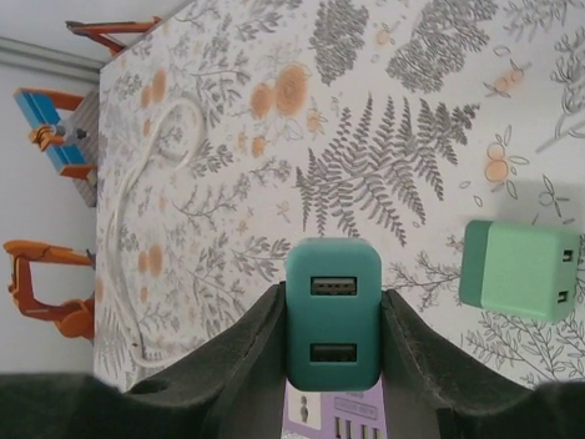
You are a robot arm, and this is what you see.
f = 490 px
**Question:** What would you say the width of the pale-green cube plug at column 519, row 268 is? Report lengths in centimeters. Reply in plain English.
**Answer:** Probably around 4.9 centimeters.

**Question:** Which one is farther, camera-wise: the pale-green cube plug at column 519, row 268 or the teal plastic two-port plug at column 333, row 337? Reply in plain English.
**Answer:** The pale-green cube plug is the more distant one.

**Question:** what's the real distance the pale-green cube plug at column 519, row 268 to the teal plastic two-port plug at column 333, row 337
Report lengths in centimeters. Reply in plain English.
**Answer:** Around 11.5 centimeters, point to point.

